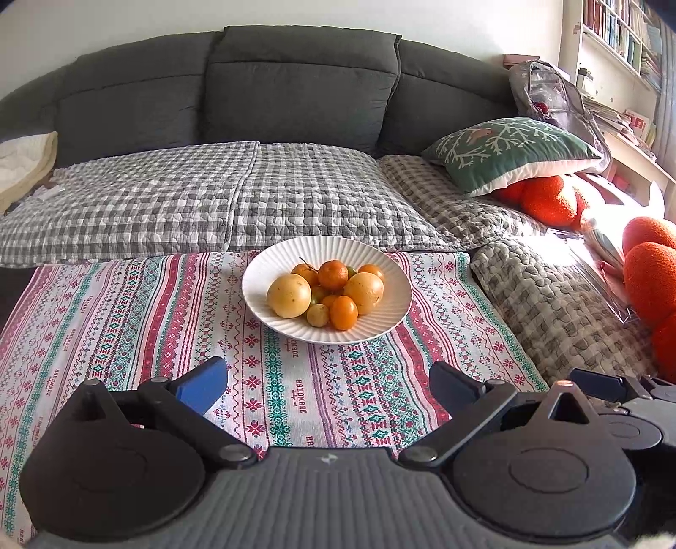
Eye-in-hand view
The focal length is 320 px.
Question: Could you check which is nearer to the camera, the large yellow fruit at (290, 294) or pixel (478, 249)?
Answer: The large yellow fruit at (290, 294).

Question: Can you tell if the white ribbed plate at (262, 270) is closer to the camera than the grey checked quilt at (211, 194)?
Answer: Yep

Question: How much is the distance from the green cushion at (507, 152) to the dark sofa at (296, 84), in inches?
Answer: Around 24 inches, point to point.

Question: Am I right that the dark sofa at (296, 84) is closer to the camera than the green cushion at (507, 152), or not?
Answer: Nope

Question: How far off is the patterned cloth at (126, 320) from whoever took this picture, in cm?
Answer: Roughly 35 centimeters from the viewpoint.

